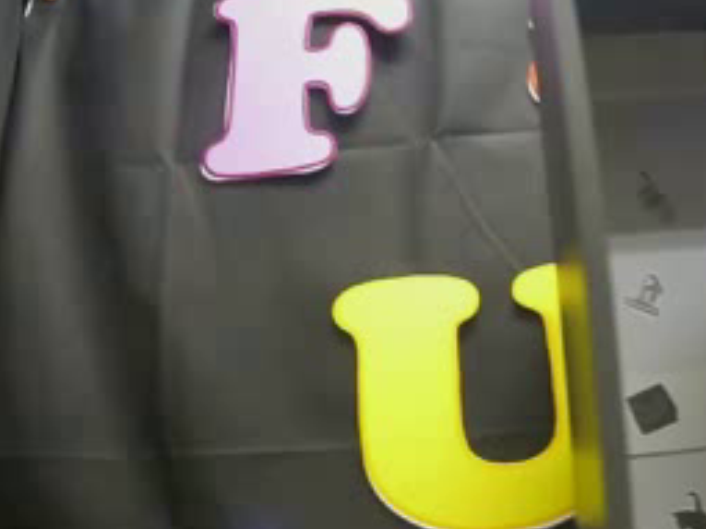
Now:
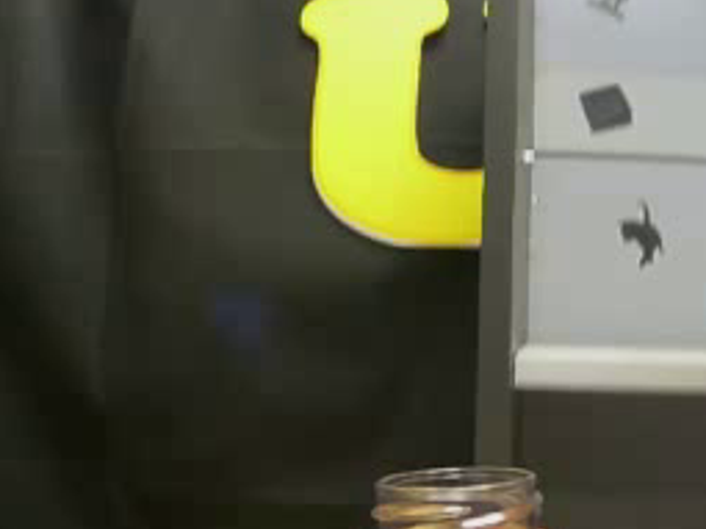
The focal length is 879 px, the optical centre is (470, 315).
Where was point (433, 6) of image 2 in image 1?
[463, 294]
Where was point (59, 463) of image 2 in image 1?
out of view
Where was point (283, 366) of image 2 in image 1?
out of view
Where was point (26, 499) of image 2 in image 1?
out of view
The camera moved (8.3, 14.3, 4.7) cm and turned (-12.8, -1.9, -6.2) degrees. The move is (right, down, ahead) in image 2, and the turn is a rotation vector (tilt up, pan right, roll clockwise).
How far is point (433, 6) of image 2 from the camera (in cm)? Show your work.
Match in image 1: (463, 294)
Lens distortion: too large to triangulate
Estimated depth ≈ 95.6 cm
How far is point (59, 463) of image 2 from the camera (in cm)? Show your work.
Match in image 1: out of view, so can't triangulate
Estimated depth ≈ 101.0 cm
